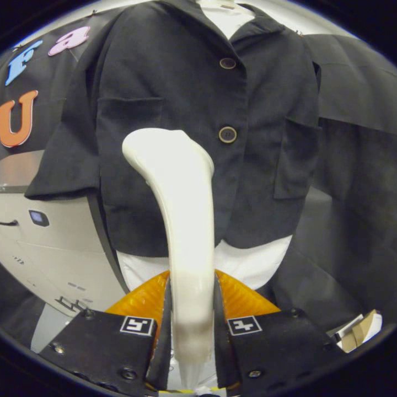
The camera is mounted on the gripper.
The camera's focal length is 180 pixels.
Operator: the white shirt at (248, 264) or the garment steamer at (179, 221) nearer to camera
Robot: The garment steamer.
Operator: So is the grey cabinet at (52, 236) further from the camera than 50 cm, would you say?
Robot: No.
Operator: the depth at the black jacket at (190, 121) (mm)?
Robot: 191 mm.
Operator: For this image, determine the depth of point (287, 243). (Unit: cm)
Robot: 30.3 cm.
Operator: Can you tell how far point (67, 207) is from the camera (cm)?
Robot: 22.2 cm.
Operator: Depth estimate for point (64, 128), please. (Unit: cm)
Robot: 21.4 cm.
